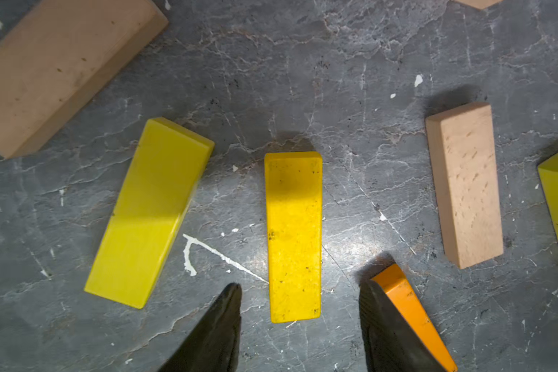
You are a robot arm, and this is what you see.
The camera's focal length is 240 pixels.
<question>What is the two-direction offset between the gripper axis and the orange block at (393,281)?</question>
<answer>5.5 centimeters right and 3.8 centimeters down</answer>
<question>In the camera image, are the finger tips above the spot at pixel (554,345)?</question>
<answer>yes</answer>
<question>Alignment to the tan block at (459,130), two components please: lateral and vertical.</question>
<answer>8.3 centimeters right and 4.3 centimeters up</answer>
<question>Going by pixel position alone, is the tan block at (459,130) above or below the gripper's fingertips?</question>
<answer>above</answer>
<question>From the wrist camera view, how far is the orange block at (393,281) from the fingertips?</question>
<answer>7.6 centimeters</answer>
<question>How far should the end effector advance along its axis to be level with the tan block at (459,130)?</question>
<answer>5.9 centimeters</answer>
